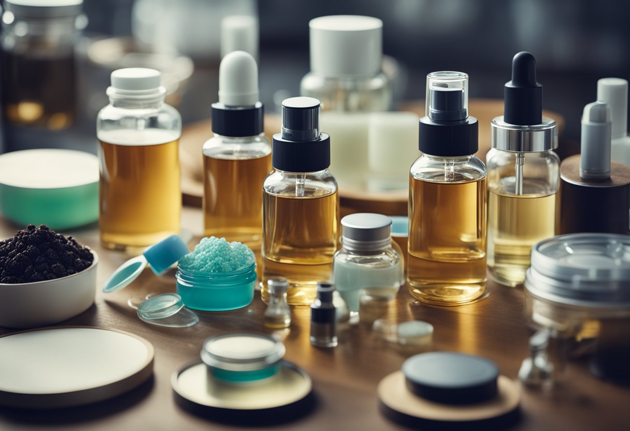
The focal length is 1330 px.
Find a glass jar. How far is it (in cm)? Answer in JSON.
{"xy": [138, 162], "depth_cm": 69.6}
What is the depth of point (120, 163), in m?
0.696
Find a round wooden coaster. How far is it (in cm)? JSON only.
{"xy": [446, 412], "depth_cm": 53.0}
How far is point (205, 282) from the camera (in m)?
0.628
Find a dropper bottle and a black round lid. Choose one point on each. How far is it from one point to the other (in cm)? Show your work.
Dropper bottle: pixel (519, 175), depth ≈ 64.9 cm
Black round lid: pixel (452, 377), depth ≈ 54.2 cm
Gap across the image ≈ 9.6 cm
Depth gap = 64.9 − 54.2 = 10.7 cm
Total distance = √(gap across the image² + depth gap²) = √(9.6² + 10.7²) = 14.4 cm
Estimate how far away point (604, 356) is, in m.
0.560
